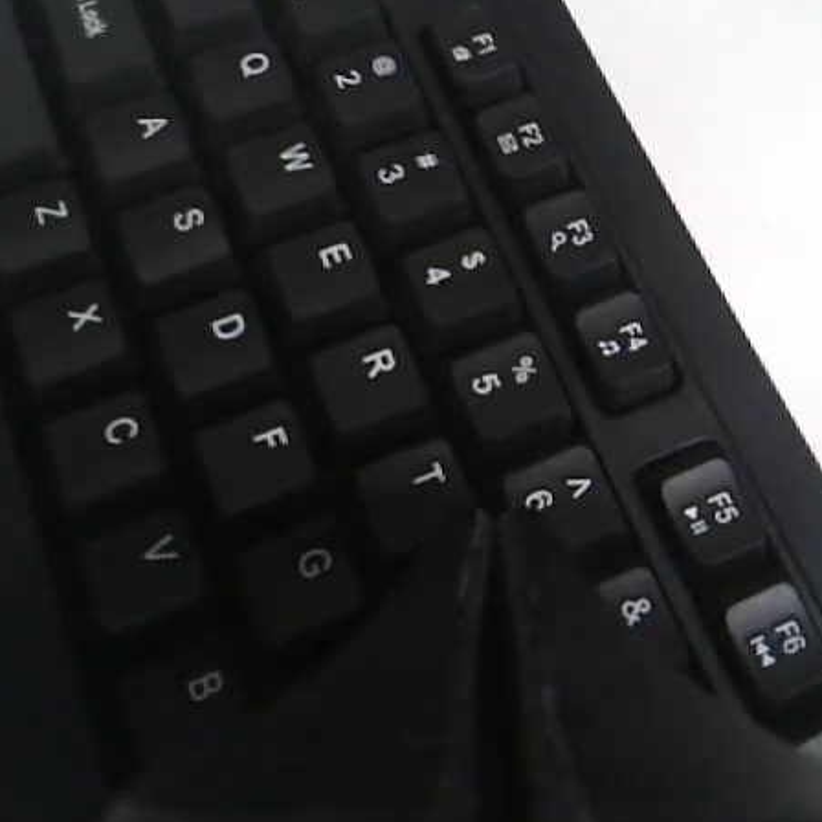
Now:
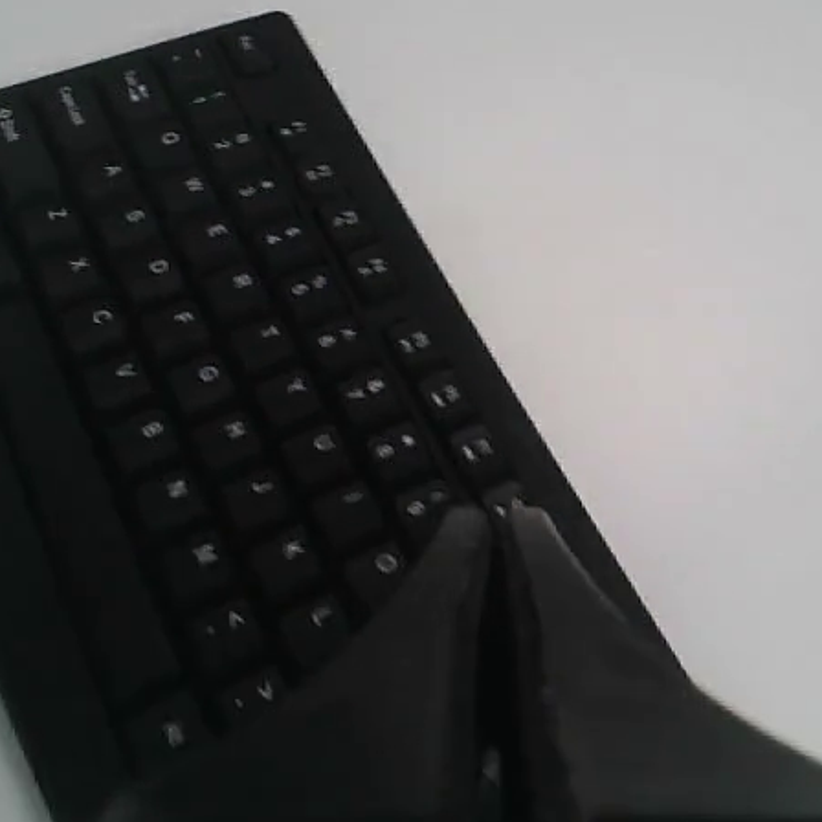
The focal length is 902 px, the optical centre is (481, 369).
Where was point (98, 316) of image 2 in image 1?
[112, 423]
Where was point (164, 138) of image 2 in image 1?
[244, 64]
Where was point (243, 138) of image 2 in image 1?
[383, 66]
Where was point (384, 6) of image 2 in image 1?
out of view
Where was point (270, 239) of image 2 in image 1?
[429, 271]
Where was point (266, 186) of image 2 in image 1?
[425, 161]
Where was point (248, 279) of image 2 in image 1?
[387, 354]
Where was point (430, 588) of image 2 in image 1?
on the gripper
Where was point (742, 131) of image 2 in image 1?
out of view
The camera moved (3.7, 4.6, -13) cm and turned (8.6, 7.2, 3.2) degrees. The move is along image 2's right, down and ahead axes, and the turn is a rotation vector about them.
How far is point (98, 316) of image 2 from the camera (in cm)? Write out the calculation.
In image 1: (112, 423)
Lens distortion: small
Without the rotation = (112, 423) rotated by (-8.6, -7.2, -3.2) degrees = (-31, 595)
Parallax in y = 595 - 316 = 279 px
Pixels from centre = 595 - 369 = 226 px
Depth = (focal length * move down - pixels from centre * move ahead) / parallax = (902 * 4.6 - 226 * (-13)) / 279 = (4149.2 - (-2938)) / 279 = 7087.2 / 279 = 25.4 cm
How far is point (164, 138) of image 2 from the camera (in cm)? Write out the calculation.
In image 1: (244, 64)
Lens distortion: small
Without the rotation = (244, 64) rotated by (-8.6, -7.2, -3.2) degrees = (116, 216)
Parallax in y = 216 - 138 = 78 px
Pixels from centre = 216 - 369 = -153 px
Depth = (focal length * move down - pixels from centre * move ahead) / parallax = (902 * 4.6 - (-153) * (-13)) / 78 = (4149.2 - 1989) / 78 = 2160.2 / 78 = 27.7 cm
